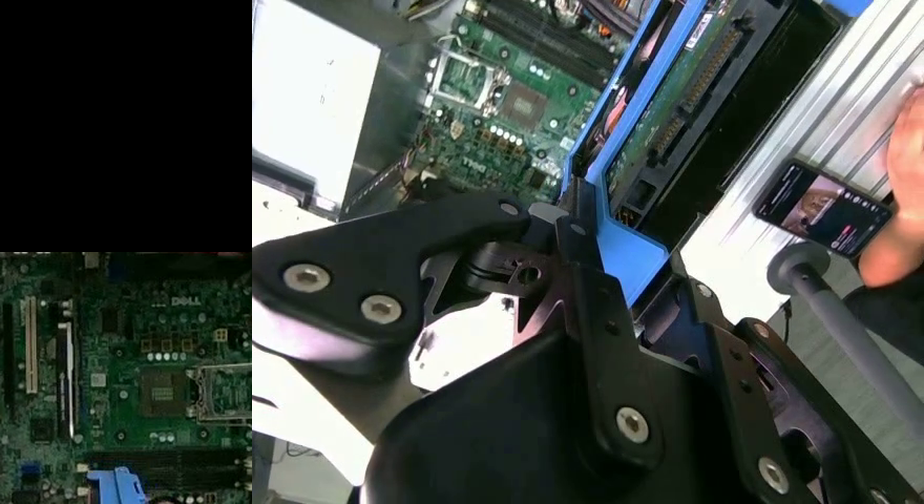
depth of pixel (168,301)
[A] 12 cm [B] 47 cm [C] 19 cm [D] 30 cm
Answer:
[B] 47 cm
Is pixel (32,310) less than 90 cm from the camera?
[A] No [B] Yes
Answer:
[B] Yes
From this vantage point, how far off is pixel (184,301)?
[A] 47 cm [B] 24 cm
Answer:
[A] 47 cm
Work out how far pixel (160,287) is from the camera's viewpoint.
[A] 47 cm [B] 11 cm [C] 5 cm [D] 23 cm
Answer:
[A] 47 cm
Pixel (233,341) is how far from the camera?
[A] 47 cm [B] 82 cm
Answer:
[A] 47 cm
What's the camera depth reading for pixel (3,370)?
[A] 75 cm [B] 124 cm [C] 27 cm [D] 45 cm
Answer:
[D] 45 cm
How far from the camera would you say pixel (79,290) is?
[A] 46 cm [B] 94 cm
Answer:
[A] 46 cm
